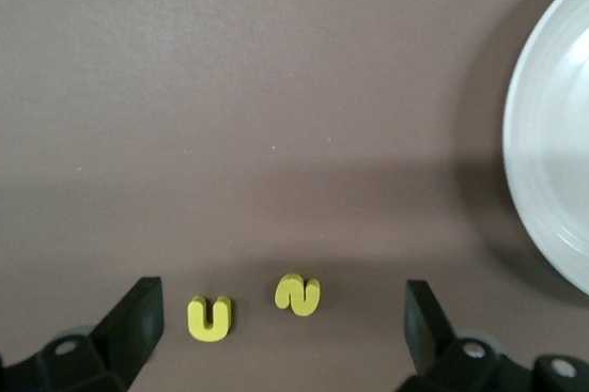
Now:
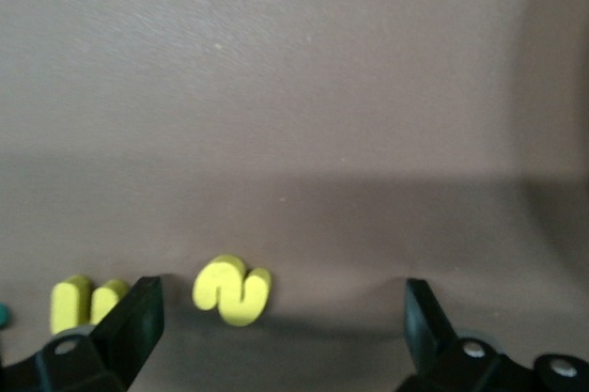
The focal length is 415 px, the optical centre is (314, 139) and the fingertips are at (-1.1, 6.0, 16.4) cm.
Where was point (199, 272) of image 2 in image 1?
[277, 286]
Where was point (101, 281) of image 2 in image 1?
[213, 298]
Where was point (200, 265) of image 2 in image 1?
[276, 281]
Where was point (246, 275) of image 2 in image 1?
[305, 285]
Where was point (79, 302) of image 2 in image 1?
[204, 314]
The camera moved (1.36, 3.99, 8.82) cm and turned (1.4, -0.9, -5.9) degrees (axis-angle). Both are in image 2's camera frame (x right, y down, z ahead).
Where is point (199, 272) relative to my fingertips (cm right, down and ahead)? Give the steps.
Same point in image 1: (277, 286)
Lens distortion: small
Corrected for the turn = (277, 286) rotated by (-1.4, 0.9, 5.9) degrees = (268, 293)
Shift in x = 268 − 199 = 69 px
Pixels from centre = 268 − 314 = -46 px
Depth = (focal length × move right − pixels from centre × move ahead) ÷ shift = (415 × 1.36 − (-46) × 8.82) ÷ 69 = (564.4 − (-405.72)) ÷ 69 = 970.12 ÷ 69 = 14.1 cm
Right of the camera = (x − centre x) × depth ÷ focal length = (199 − 314) × 14.1 ÷ 415 = -3.9 cm
Down from the camera = (y − centre y) × depth ÷ focal length = (272 − 139) × 14.1 ÷ 415 = 4.5 cm
From the fingertips = (right, down, depth) − fingertips = (-3.9, 4.5, 14.1) − (-1.1, 6.0, 16.4) = (-2.8, -1.5, -2.3) cm
Would the fingertips close on that exact spot? maybe
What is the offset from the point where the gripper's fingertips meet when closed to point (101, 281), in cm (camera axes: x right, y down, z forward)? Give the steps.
Same point in image 1: (213, 298)
Lens distortion: small
Corrected for the turn = (213, 298) rotated by (-1.4, 0.9, 5.9) degrees = (203, 298)
Shift in x = 203 − 101 = 102 px
Pixels from centre = 203 − 314 = -111 px
Depth = (focal length × move right − pixels from centre × move ahead) ÷ shift = (415 × 1.36 − (-111) × 8.82) ÷ 102 = (564.4 − (-979.02)) ÷ 102 = 1543.42 ÷ 102 = 15.1 cm
Right of the camera ≈ -7.9 cm
Down from the camera ≈ 5.2 cm
From the fingertips = (right, down, depth) − fingertips = (-7.9, 5.2, 15.1) − (-1.1, 6.0, 16.4) = (-6.8, -0.8, -1.3) cm
Would the fingertips close on that exact spot? no
